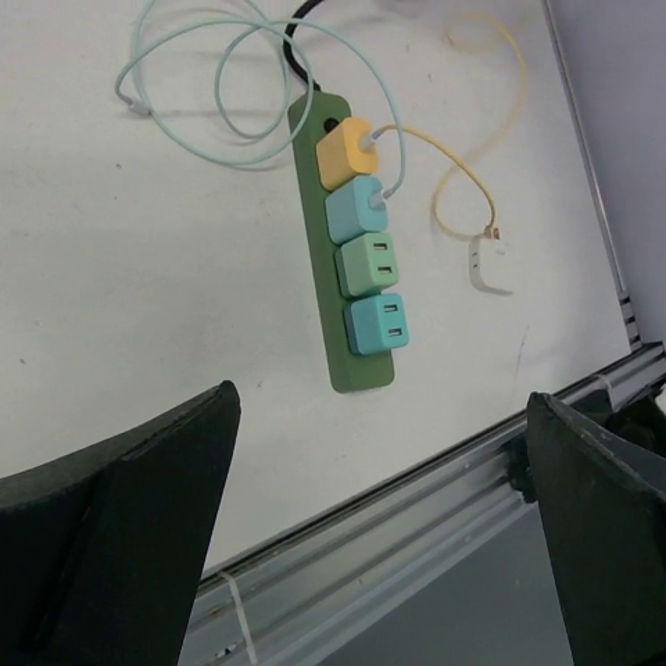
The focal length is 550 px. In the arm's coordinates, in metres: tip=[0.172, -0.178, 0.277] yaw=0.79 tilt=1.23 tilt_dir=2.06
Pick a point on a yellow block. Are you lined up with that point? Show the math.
Yellow block: pixel (342, 158)
Going straight down, the gripper lands at: (127, 435)
Gap right in the image ≈ 0.106 m
Gap up in the image ≈ 0.207 m
Image right, in the arm's axes = (cos(yaw), sin(yaw)) = (cos(0.79), sin(0.79)) = (0.704, 0.710)
Image up, in the arm's axes = (-sin(yaw), cos(yaw)) = (-0.710, 0.704)
Move = gap right × image right + gap up × image up = 0.106 × (0.704, 0.710) + 0.207 × (-0.710, 0.704) = (-0.072, 0.221) m
Goal = tip + move = (0.172, -0.178) + (-0.072, 0.221) = (0.100, 0.043) m
Distance to move = √((-0.072)² + 0.221²) = 0.232 m
Lined up (within 0.02 m)? 0.232 ≥ 0.02, so no
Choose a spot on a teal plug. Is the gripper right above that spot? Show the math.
Teal plug: pixel (375, 318)
Going straight down, the gripper lands at: (127, 435)
Gap right in the image ≈ 0.138 m
Gap up in the image ≈ 0.088 m
Image right, in the arm's axes = (cos(yaw), sin(yaw)) = (cos(0.79), sin(0.79)) = (0.704, 0.710)
Image up, in the arm's axes = (-sin(yaw), cos(yaw)) = (-0.710, 0.704)
Move = gap right × image right + gap up × image up = 0.138 × (0.704, 0.710) + 0.088 × (-0.710, 0.704) = (0.035, 0.160) m
Goal = tip + move = (0.172, -0.178) + (0.035, 0.160) = (0.207, -0.018) m
Distance to move = √(0.035² + 0.160²) = 0.164 m
Lined up (within 0.02 m)? 0.164 ≥ 0.02, so no
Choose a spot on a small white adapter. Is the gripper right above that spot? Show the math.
Small white adapter: pixel (490, 253)
Going straight down, the gripper lands at: (127, 435)
Gap right in the image ≈ 0.324 m
Gap up in the image ≈ 0.206 m
Image right, in the arm's axes = (cos(yaw), sin(yaw)) = (cos(0.79), sin(0.79)) = (0.704, 0.710)
Image up, in the arm's axes = (-sin(yaw), cos(yaw)) = (-0.710, 0.704)
Move = gap right × image right + gap up × image up = 0.324 × (0.704, 0.710) + 0.206 × (-0.710, 0.704) = (0.082, 0.375) m
Goal = tip + move = (0.172, -0.178) + (0.082, 0.375) = (0.254, 0.197) m
Distance to move = √(0.082² + 0.375²) = 0.384 m
Lined up (within 0.02 m)? 0.384 ≥ 0.02, so no
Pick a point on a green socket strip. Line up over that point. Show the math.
Green socket strip: pixel (354, 373)
Going straight down, the gripper lands at: (127, 435)
Gap right in the image ≈ 0.152 m
Gap up in the image ≈ 0.054 m
Image right, in the arm's axes = (cos(yaw), sin(yaw)) = (cos(0.79), sin(0.79)) = (0.704, 0.710)
Image up, in the arm's axes = (-sin(yaw), cos(yaw)) = (-0.710, 0.704)
Move = gap right × image right + gap up × image up = 0.152 × (0.704, 0.710) + 0.054 × (-0.710, 0.704) = (0.069, 0.146) m
Goal = tip + move = (0.172, -0.178) + (0.069, 0.146) = (0.241, -0.032) m
Distance to move = √(0.069² + 0.146²) = 0.161 m
Already lined up (within 0.02 m)? 0.161 ≥ 0.02, so no
